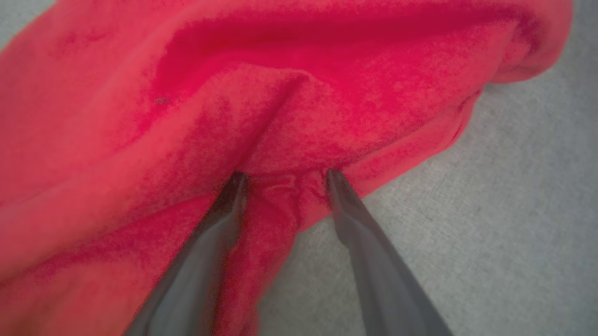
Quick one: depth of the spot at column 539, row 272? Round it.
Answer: 8 centimeters
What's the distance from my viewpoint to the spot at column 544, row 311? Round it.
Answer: 8 centimeters
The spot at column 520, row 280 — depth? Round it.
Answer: 8 centimeters
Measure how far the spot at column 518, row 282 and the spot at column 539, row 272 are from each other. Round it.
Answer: 1 centimeter
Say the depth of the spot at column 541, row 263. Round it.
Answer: 8 centimeters
